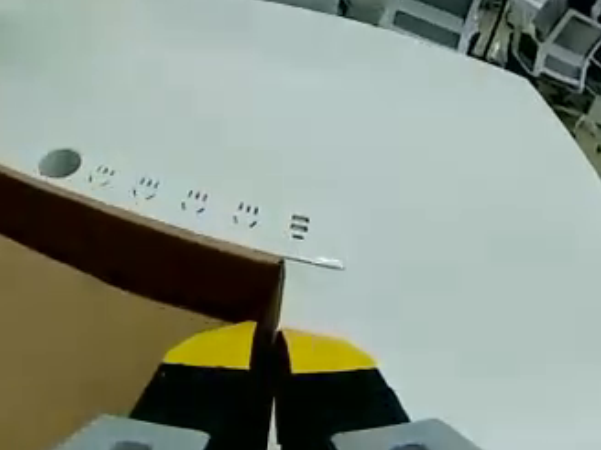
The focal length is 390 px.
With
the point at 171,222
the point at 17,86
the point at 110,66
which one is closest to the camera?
the point at 171,222

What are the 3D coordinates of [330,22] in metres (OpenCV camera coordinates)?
(0.067, -0.384, 0.667)

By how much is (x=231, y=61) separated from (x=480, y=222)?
37.0cm

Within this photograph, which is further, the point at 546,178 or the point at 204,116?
the point at 546,178

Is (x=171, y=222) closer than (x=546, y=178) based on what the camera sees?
Yes

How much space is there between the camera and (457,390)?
0.777 ft

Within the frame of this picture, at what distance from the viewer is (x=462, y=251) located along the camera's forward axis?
1.077 feet

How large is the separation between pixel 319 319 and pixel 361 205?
0.401 ft

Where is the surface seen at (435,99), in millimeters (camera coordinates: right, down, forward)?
(204, -177, 527)

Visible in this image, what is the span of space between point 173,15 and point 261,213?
0.463 metres

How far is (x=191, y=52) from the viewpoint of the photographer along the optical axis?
0.472m

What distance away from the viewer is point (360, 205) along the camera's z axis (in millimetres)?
339

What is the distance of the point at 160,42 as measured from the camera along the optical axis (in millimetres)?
476

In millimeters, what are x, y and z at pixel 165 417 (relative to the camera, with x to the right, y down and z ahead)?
(-25, 40, 67)

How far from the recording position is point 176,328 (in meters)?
0.155

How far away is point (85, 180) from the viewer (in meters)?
0.285

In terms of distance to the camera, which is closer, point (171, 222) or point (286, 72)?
point (171, 222)

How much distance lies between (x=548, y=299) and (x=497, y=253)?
2.85 inches

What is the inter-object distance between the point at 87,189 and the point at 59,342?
0.182m

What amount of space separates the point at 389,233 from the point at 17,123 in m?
0.378

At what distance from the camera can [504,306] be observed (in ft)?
0.966

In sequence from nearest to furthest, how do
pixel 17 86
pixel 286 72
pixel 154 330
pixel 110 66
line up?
pixel 154 330 → pixel 17 86 → pixel 110 66 → pixel 286 72

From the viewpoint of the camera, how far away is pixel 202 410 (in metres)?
0.071
